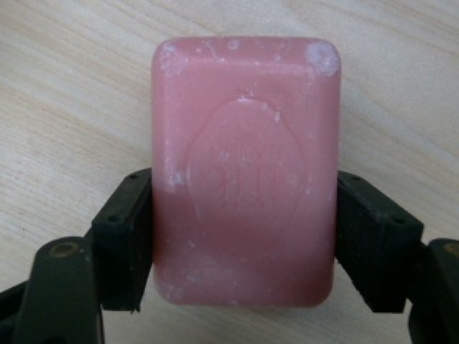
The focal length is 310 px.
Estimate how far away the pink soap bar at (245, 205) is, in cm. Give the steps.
Physical size ≈ 7.0 cm
Opposite edges: (245, 37), (245, 304)
Apparent size = 304 − 37 = 267 px
Distance from the camera = focal length × physical size / apparent size = 310 × 7.0 / 267 = 8.1 cm
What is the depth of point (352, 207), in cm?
7.9
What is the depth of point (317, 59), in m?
0.076
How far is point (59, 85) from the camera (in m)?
0.114
